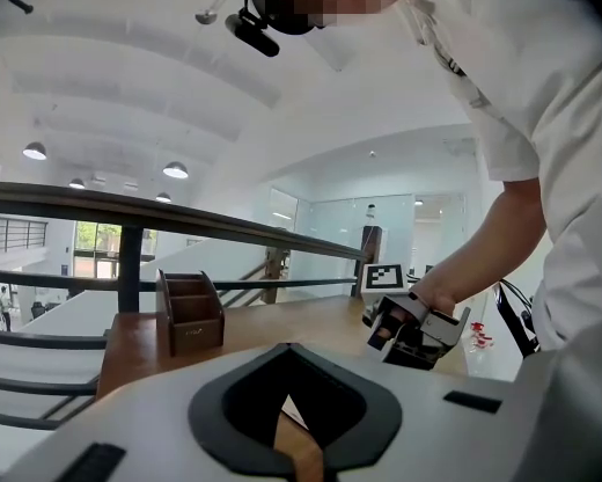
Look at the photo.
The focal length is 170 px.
What distance is the spot at pixel <208, 110> from the camera at, in cm? Digits only.
272
What distance is the spot at pixel <247, 136> from the camera at, in cm? Digits only.
359
What distance is the spot at pixel <213, 140> from the camera at, in cm? Digits only.
353
What distance is the spot at pixel <213, 115> from the camera at, in cm? Digits only.
285
What distance is the spot at pixel <257, 104> from the camera at, in cm? Digits only.
279
What distance is the spot at pixel <247, 96> from the camera at, in cm? Digits only.
257
What depth would a depth sensor at the camera report for the spot at pixel <139, 138>, in cm? Digits only.
271
Calculate the distance from the spot at pixel <213, 140> to the spot at pixel <247, 96>. Use cm. Digits only.
146
